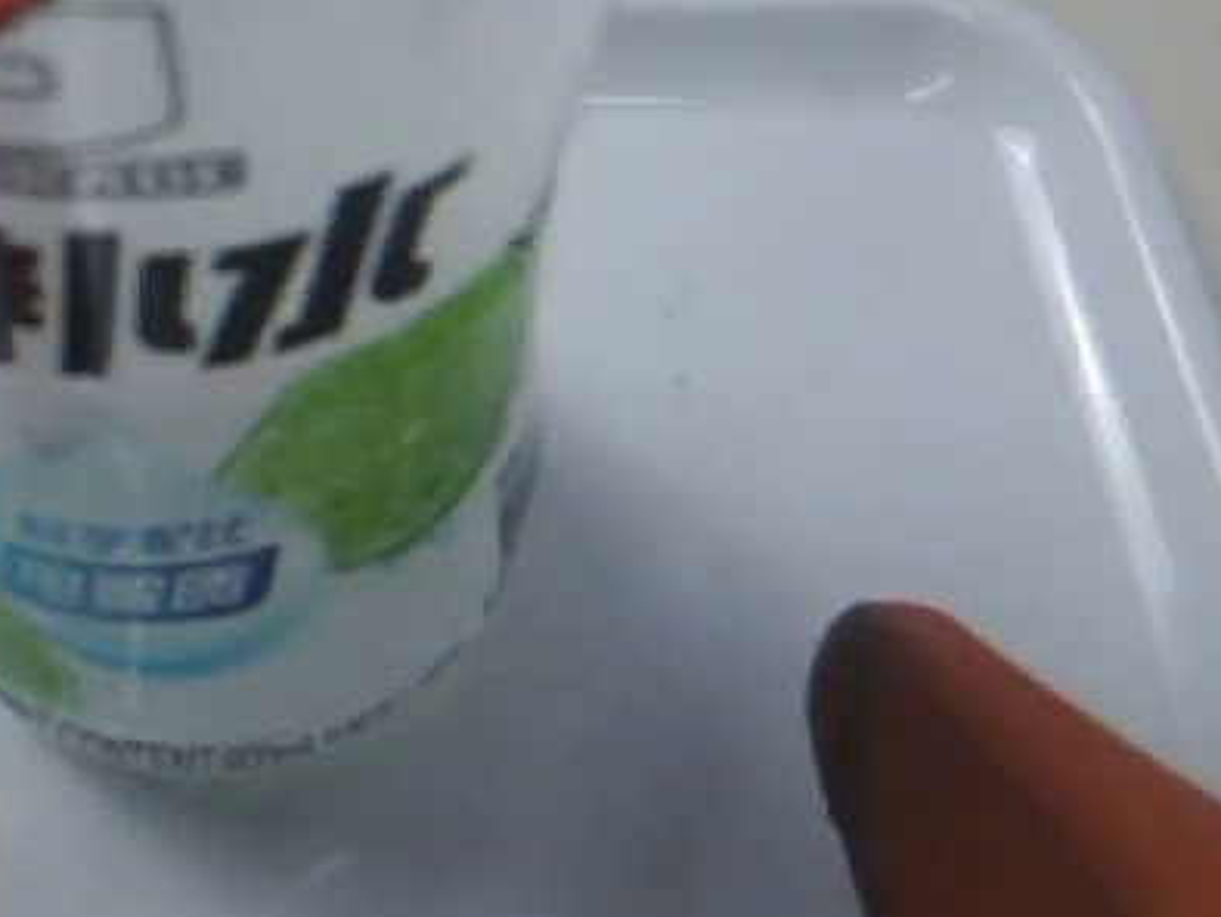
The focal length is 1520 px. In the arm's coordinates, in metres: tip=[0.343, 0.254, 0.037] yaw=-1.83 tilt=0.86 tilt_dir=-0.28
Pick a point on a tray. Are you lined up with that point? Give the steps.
Tray: pixel (881, 339)
Where the gripper would land, going straight down: (372, 869)
Offset right in the image ~ 0.068 m
Offset up in the image ~ 0.072 m
Image right, in the arm's axes = (cos(yaw), sin(yaw)) = (cos(-1.83), sin(-1.83)) = (-0.256, -0.967)
Image up, in the arm's axes = (-sin(yaw), cos(yaw)) = (0.967, -0.256)
Move = offset right * image right + offset up * image up = 0.068 * (-0.256, -0.967) + 0.072 * (0.967, -0.256) = (0.052, -0.084) m
Target = tip + move = (0.343, 0.254) + (0.052, -0.084) = (0.395, 0.170) m
Length of the move = sqrt(0.052**2 + (-0.084)**2) = 0.099 m
Lined up (within 0.02 m)? 0.099 >= 0.02, so no
